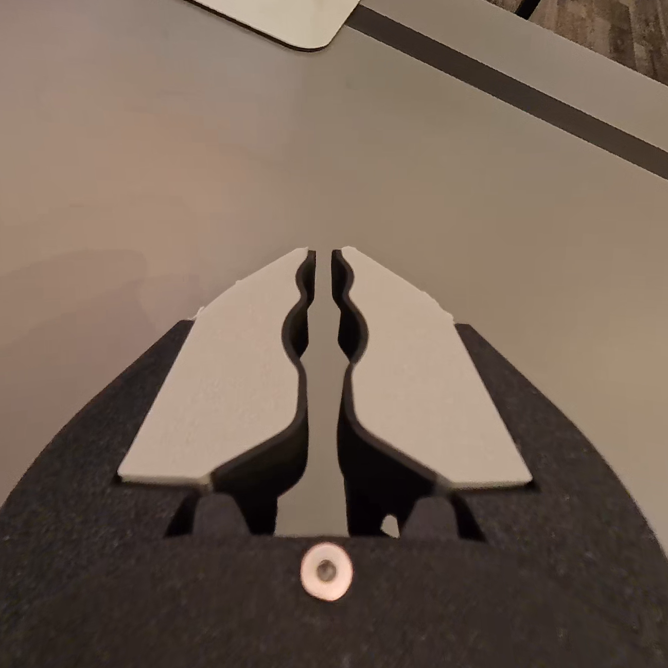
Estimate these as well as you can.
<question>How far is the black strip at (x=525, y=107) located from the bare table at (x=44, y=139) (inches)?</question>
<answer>15.5 inches.</answer>
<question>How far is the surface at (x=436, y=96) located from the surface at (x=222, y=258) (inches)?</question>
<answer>10.0 inches.</answer>
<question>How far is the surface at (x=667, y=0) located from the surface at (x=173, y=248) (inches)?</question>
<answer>167.1 inches.</answer>
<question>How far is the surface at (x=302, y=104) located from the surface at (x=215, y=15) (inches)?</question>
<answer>4.7 inches.</answer>
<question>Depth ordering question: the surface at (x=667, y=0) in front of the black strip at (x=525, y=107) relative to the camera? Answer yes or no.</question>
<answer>No.</answer>
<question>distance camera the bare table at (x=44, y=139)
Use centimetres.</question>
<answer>22.7 centimetres.</answer>
